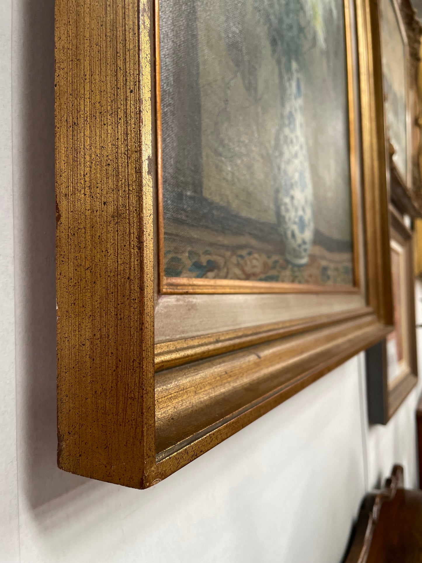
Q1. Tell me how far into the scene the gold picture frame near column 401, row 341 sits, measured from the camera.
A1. approx. 118.1 cm

